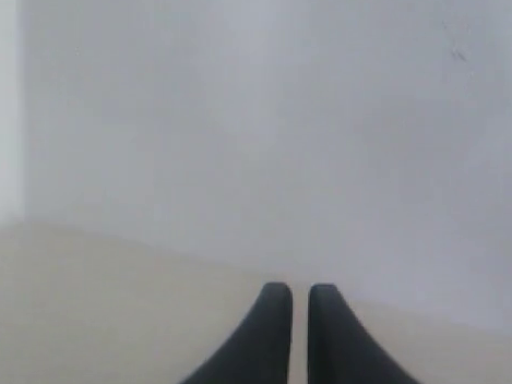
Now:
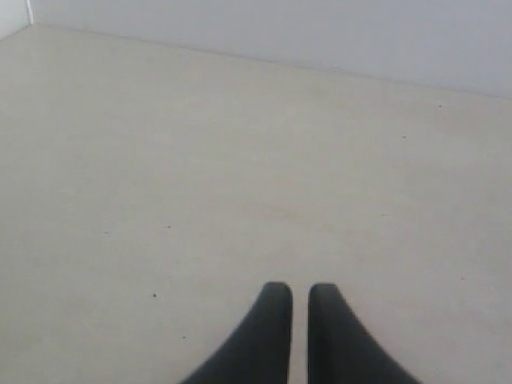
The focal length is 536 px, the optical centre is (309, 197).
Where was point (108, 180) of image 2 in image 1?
[56, 381]
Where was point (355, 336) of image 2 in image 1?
on the gripper
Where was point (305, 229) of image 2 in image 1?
out of view
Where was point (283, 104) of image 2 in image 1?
[240, 304]
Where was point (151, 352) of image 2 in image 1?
out of view
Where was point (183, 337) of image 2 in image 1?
out of view
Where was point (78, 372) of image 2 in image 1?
out of view
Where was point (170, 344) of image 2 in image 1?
out of view
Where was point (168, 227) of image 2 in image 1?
out of view
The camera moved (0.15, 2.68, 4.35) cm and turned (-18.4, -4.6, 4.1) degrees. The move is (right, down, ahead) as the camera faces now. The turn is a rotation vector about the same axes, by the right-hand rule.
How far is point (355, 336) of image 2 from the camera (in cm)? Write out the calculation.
In image 1: it moves with the camera, so can't triangulate
Estimated depth ≈ 9.2 cm
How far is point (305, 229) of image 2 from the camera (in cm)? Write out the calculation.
In image 1: out of view, so can't triangulate
Estimated depth ≈ 41.6 cm
